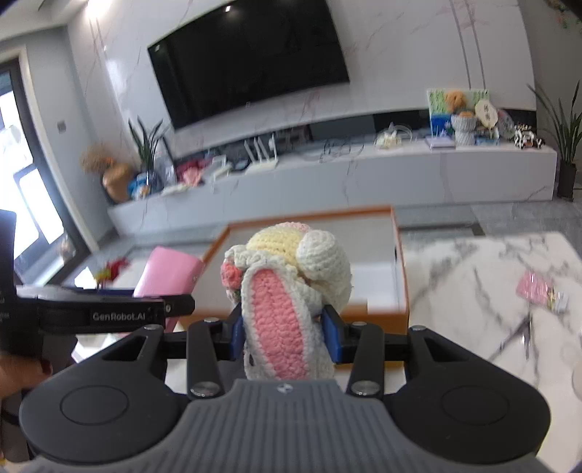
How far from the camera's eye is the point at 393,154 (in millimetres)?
1257

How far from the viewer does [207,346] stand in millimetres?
77

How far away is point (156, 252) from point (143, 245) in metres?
1.980

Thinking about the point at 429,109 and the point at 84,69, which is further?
the point at 84,69

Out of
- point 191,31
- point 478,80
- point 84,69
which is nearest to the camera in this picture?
point 478,80

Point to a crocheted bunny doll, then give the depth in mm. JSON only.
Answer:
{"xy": [287, 291], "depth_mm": 119}

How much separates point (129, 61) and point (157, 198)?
1.183 metres

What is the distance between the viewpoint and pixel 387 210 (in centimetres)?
40.5

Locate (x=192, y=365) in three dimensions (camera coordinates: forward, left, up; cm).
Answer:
(6.6, 2.5, -3.3)

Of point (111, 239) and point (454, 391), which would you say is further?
point (111, 239)

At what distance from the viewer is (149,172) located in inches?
73.23

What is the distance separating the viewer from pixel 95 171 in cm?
192.8

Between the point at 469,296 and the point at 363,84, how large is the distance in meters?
1.372

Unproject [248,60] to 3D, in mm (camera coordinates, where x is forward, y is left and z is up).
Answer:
(1284, 211, 1049)

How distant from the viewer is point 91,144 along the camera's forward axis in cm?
200.8

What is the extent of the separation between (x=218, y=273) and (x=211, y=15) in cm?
160.1

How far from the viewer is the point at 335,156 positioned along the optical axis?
1.411 metres

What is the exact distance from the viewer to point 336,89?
135.8cm
